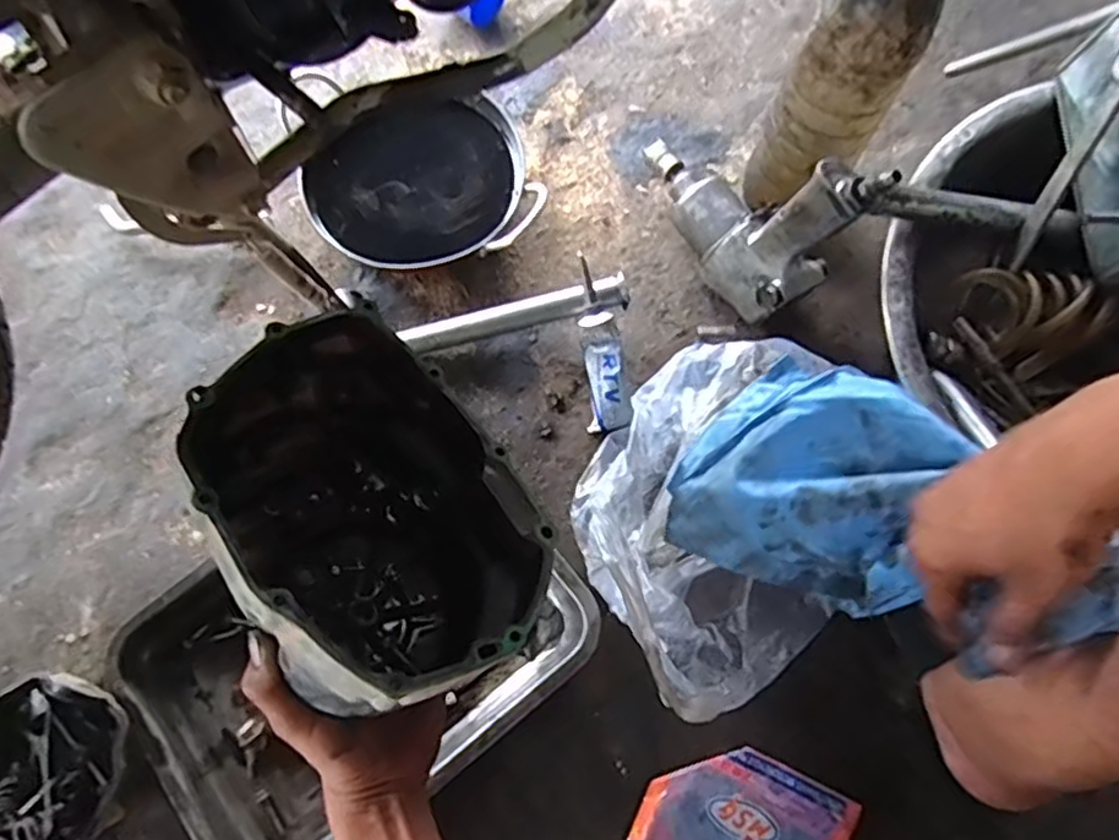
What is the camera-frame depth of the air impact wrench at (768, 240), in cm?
66.2
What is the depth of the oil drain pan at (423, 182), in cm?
74.1
